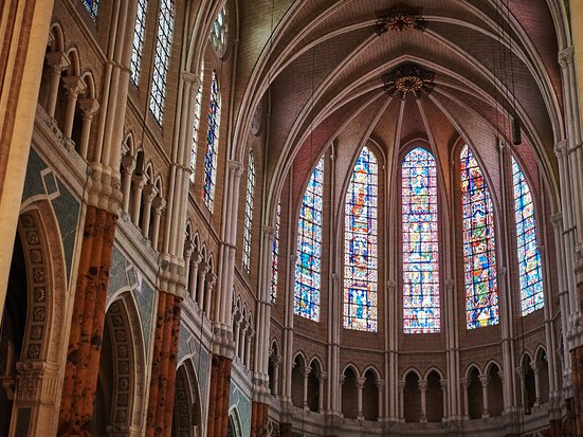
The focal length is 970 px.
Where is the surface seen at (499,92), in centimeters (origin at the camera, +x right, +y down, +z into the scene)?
(714, -431, 3308)

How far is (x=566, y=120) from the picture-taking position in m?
25.8

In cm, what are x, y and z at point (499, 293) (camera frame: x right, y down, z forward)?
(766, 276, 3544)

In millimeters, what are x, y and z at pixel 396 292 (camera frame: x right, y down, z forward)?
(4066, 2875, 37462)

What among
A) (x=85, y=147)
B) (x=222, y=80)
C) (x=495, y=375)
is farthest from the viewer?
(x=495, y=375)

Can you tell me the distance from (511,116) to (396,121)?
5858mm

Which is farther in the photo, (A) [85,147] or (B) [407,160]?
(B) [407,160]

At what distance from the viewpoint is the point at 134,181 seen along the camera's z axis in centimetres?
2179

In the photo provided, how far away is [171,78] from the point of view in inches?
970

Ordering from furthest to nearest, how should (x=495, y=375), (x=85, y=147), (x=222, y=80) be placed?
(x=495, y=375) > (x=222, y=80) > (x=85, y=147)

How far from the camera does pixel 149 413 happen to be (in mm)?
21226

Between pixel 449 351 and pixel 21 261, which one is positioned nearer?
pixel 21 261

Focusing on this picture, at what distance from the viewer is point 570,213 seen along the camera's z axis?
27224mm

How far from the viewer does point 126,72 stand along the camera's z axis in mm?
20617

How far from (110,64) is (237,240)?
37.3ft

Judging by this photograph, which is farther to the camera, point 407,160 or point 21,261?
point 407,160

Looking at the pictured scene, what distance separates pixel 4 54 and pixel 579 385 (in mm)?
17842

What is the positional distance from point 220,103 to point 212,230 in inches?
166

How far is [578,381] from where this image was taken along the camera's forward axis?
25636 mm

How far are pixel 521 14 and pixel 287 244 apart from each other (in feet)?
40.0

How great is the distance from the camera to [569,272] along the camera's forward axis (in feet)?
93.5

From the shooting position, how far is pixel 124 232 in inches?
801

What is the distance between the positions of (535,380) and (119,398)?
1690 cm
